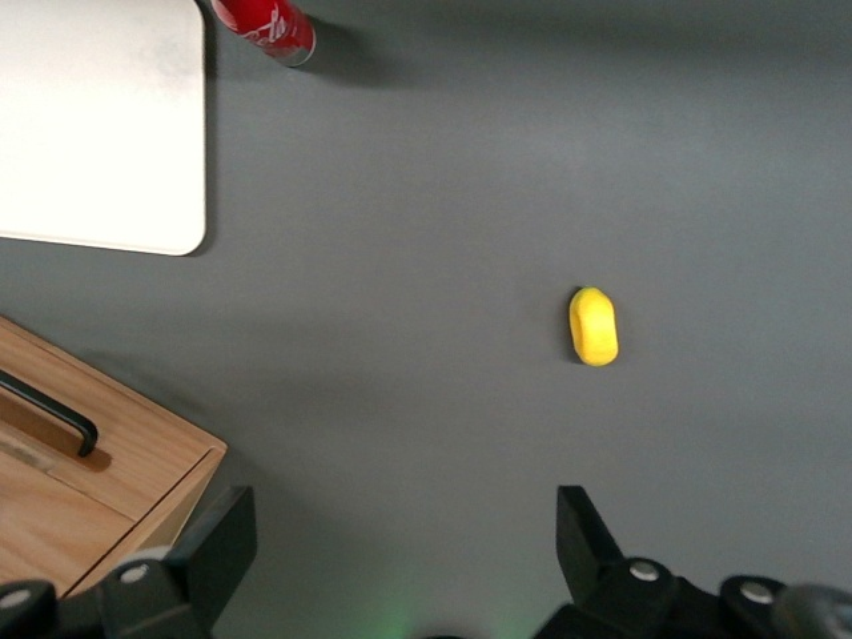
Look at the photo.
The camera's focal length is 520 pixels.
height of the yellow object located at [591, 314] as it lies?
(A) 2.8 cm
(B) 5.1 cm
(B) 5.1 cm

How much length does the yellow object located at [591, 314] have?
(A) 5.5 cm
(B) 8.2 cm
(B) 8.2 cm

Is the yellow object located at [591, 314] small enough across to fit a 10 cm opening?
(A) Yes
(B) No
(A) Yes

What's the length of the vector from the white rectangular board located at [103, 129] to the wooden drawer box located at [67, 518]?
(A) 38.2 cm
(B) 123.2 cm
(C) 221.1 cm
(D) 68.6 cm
(A) 38.2 cm

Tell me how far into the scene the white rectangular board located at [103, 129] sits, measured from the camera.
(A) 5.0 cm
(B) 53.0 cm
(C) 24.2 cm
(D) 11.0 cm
(B) 53.0 cm

